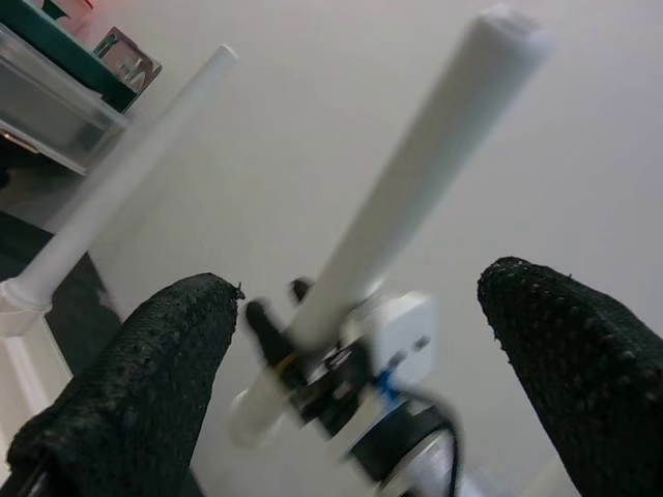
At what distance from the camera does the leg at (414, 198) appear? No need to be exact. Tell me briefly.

In this image, the depth of the leg at (414, 198) is roughly 21 cm.

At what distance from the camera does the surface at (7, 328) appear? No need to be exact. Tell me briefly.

In this image, the depth of the surface at (7, 328) is roughly 43 cm.

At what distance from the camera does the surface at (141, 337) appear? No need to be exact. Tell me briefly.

In this image, the depth of the surface at (141, 337) is roughly 7 cm.

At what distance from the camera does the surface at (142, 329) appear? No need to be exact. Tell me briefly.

In this image, the depth of the surface at (142, 329) is roughly 7 cm.

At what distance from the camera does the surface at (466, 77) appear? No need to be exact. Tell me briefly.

In this image, the depth of the surface at (466, 77) is roughly 18 cm.

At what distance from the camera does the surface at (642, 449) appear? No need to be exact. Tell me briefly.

In this image, the depth of the surface at (642, 449) is roughly 6 cm.

